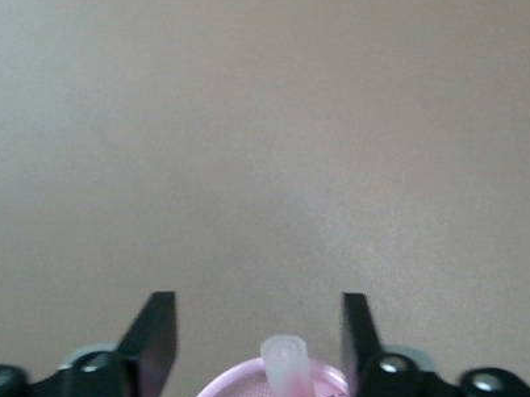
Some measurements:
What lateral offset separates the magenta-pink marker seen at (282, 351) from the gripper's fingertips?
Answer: 7 mm to the right, approximately.
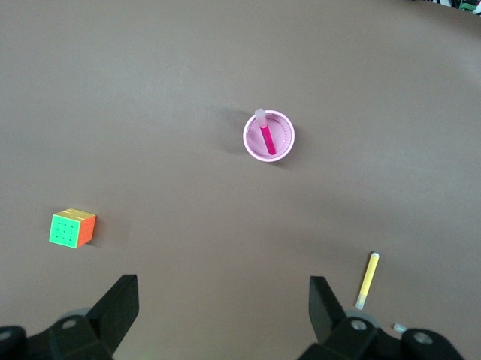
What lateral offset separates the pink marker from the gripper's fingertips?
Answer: 38 mm to the right, approximately.
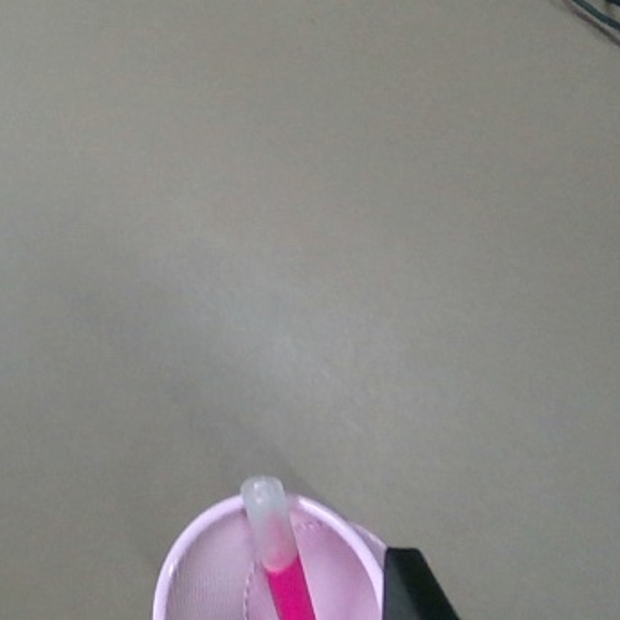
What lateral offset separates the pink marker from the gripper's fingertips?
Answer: 26 mm to the right, approximately.
